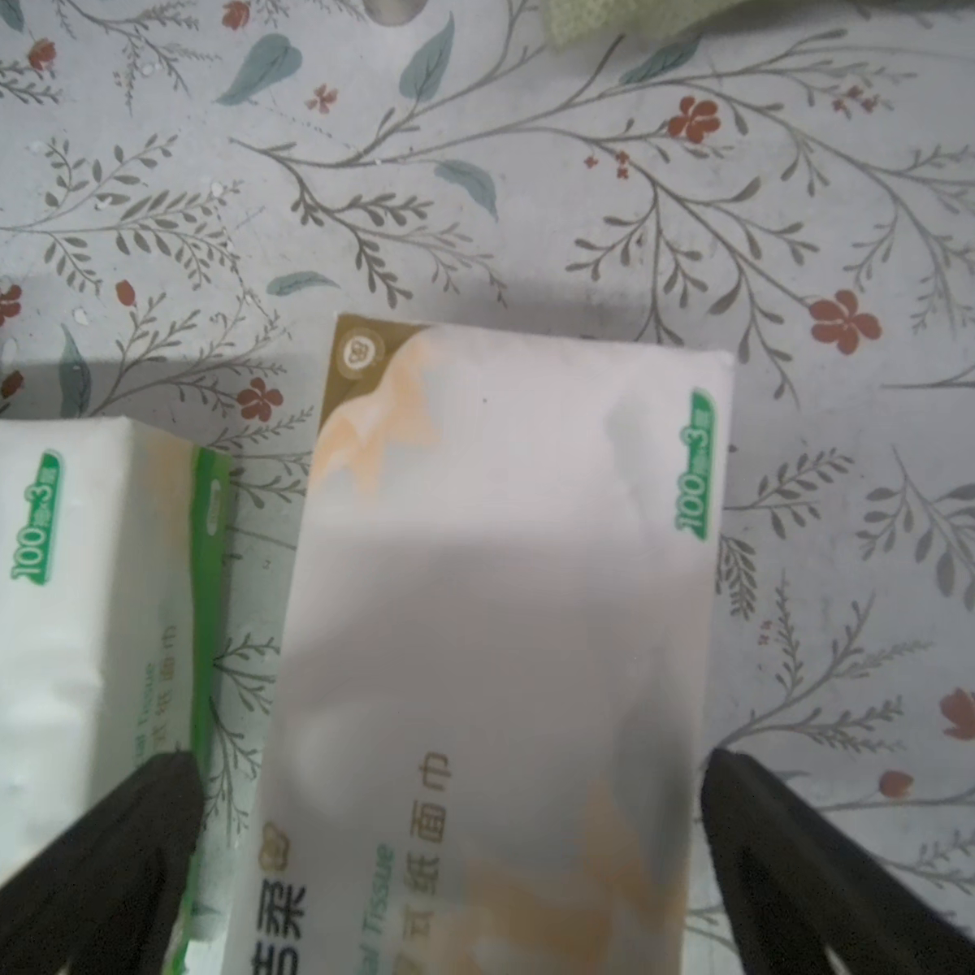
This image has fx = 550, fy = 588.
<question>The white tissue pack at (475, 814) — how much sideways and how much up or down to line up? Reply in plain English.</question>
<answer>Getting the TCP in line with the white tissue pack at (475, 814) takes 4 millimeters right and 5 millimeters down.</answer>
